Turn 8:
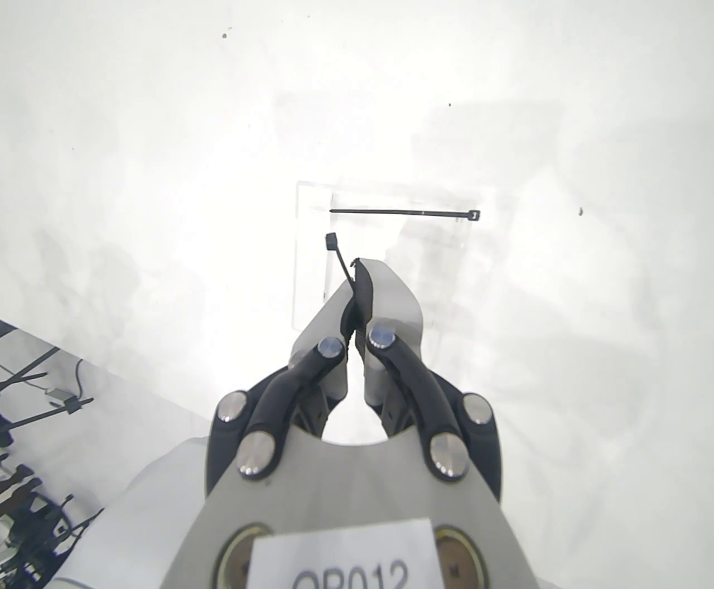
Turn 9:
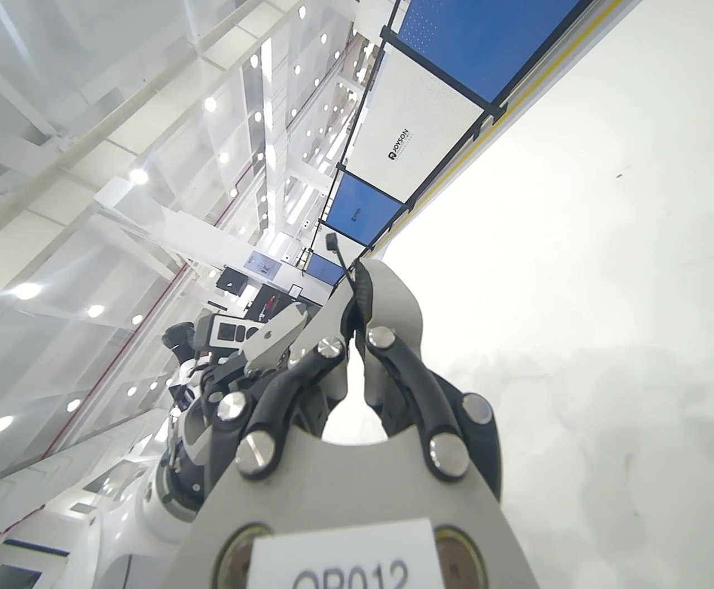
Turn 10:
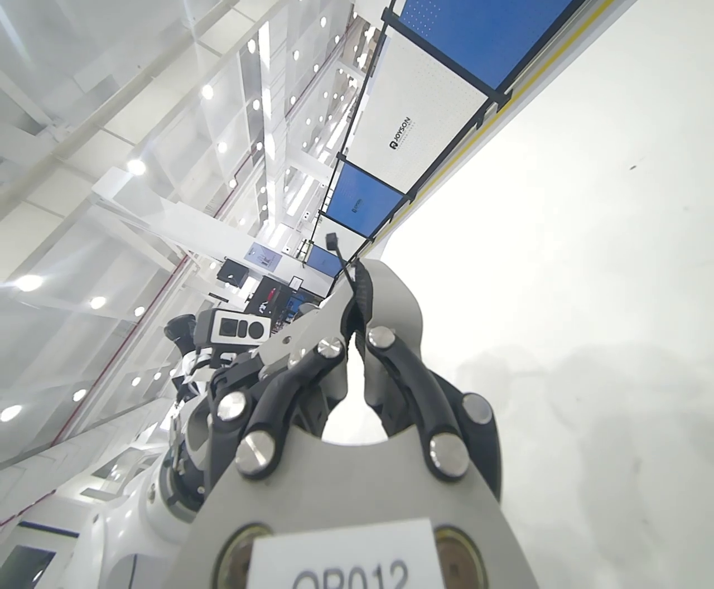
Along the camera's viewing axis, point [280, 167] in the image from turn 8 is 17.8 cm out.
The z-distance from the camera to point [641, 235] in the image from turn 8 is 13.2 cm.
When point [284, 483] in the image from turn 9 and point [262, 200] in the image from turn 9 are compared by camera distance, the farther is point [262, 200] in the image from turn 9.
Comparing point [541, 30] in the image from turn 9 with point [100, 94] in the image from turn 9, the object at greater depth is point [100, 94] in the image from turn 9.
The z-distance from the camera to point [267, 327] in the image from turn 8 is 22.5 cm.
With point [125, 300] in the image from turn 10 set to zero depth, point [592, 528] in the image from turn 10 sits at -453.4 cm.
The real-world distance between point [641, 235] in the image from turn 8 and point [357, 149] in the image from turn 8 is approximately 16.3 cm.
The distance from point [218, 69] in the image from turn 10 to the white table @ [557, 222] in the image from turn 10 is 563.3 cm.
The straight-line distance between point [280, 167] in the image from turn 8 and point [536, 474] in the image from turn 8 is 29.5 cm.
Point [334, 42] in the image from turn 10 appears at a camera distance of 564.1 cm.
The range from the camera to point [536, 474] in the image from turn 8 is 18.8 cm.
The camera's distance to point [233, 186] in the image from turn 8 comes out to 19.4 cm.
